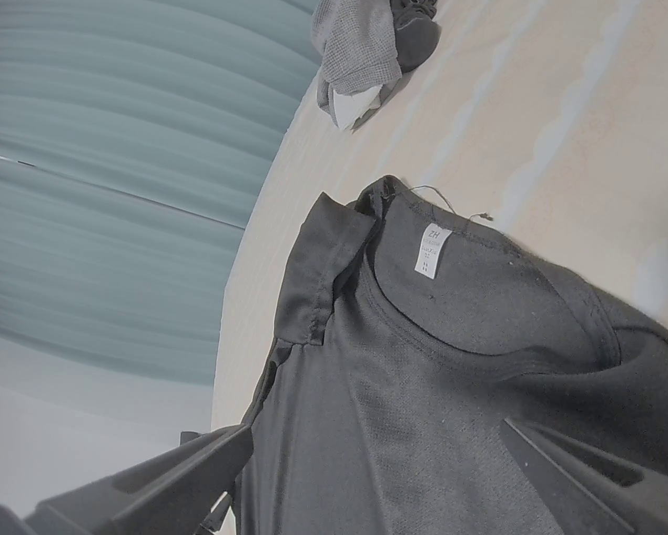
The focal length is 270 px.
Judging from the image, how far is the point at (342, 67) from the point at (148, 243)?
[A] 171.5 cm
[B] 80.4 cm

A

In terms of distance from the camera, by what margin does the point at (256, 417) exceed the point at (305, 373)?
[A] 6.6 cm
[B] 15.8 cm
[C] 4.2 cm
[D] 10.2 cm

D

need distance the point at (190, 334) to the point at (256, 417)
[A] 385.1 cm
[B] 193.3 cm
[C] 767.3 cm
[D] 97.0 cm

B

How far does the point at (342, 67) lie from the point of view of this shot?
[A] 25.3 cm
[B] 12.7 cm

A

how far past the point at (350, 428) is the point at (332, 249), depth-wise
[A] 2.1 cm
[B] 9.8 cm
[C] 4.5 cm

C

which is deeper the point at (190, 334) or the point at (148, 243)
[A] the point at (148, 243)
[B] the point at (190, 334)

B

